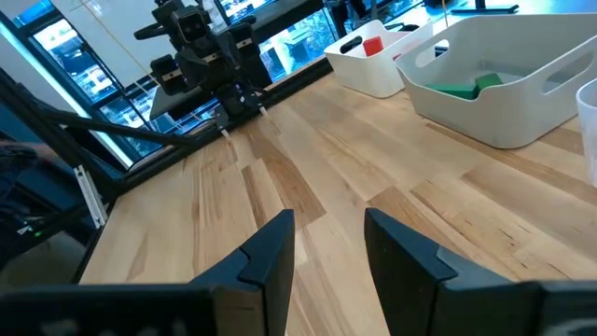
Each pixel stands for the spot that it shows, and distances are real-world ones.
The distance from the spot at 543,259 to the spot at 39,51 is 390.7 centimetres.
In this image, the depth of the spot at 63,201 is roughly 247.3 centimetres.
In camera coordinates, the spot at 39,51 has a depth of 281.6 centimetres.
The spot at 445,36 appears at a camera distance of 43.3 centimetres.
